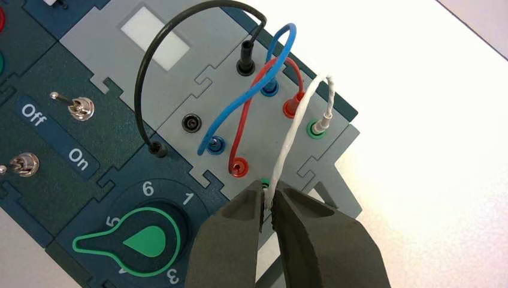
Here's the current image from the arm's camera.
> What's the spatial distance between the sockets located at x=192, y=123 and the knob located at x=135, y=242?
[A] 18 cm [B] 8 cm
B
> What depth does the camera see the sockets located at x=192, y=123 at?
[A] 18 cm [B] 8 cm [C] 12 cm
A
